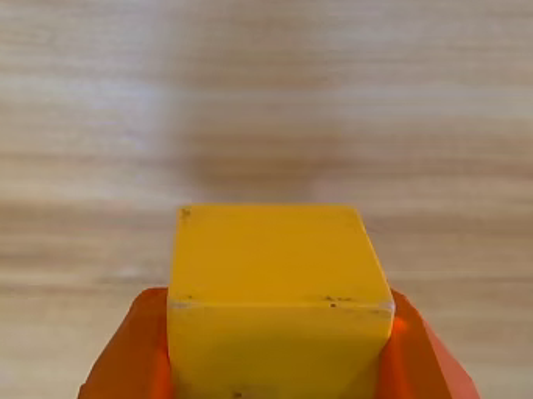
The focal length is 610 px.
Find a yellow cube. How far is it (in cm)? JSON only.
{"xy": [281, 304], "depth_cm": 11.0}
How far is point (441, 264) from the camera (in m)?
0.199
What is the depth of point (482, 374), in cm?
22.5
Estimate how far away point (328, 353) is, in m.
0.115
